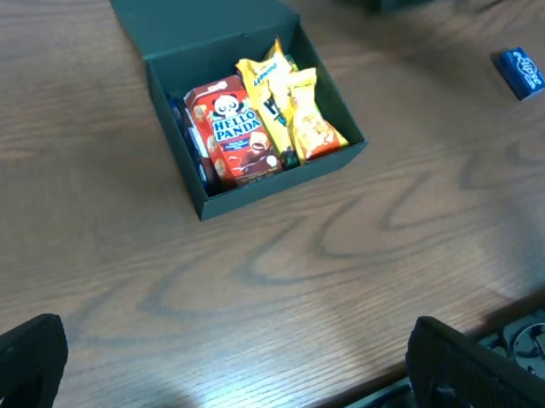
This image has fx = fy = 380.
<question>Before I go further, how long is the small blue packet near (523, 76)?
a: 0.125 meters
b: 0.303 meters
c: 0.195 meters
d: 0.080 meters</question>
<answer>d: 0.080 meters</answer>
<question>From where this photo was taken, how far away is the yellow packet near (316, 137)?
a: 0.244 meters
b: 0.780 meters
c: 1.395 meters
d: 0.436 meters</question>
<answer>d: 0.436 meters</answer>
